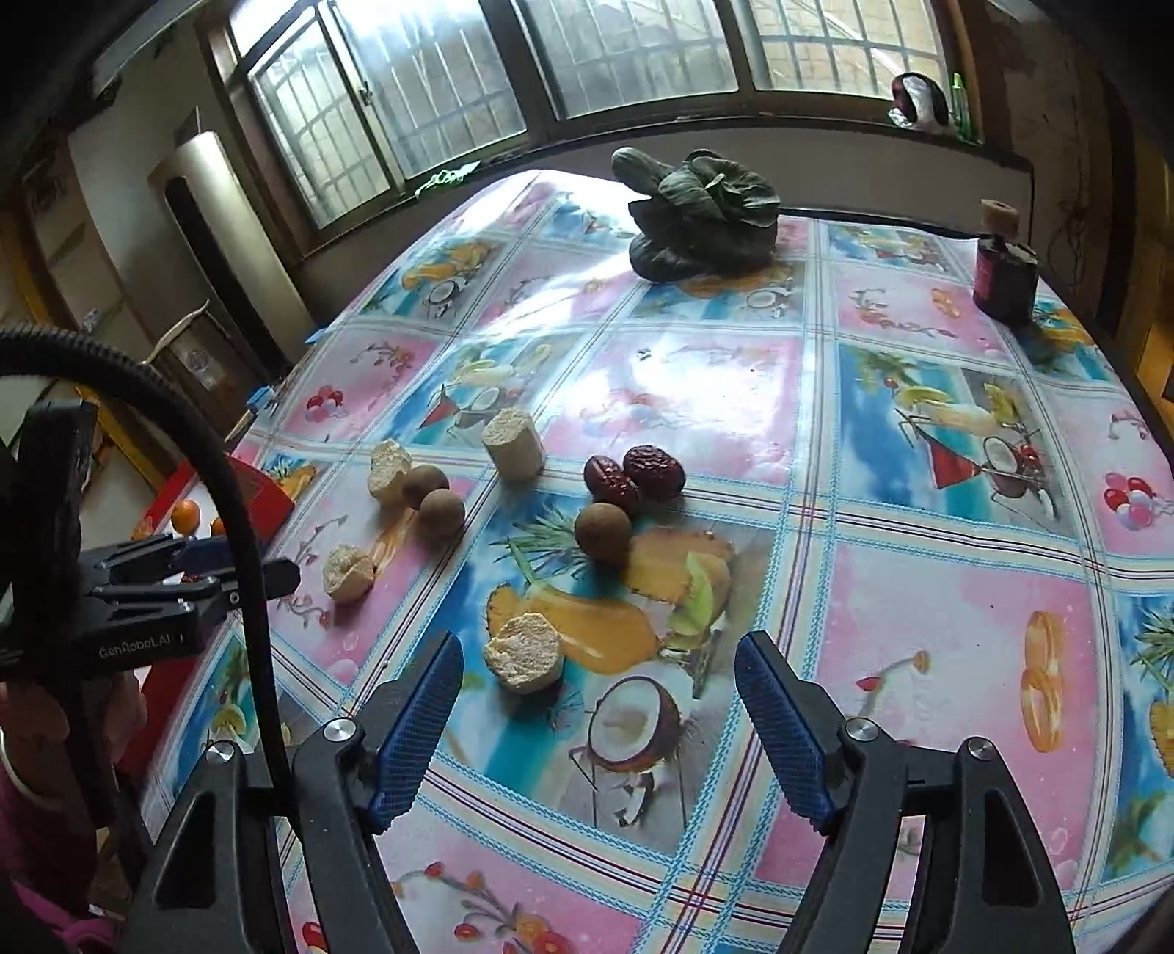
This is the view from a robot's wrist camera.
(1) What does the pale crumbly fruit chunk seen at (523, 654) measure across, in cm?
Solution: Close to 2.7 cm.
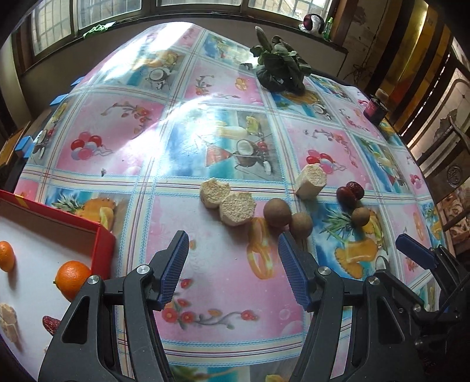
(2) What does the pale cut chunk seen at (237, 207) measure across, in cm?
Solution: Close to 2.8 cm.
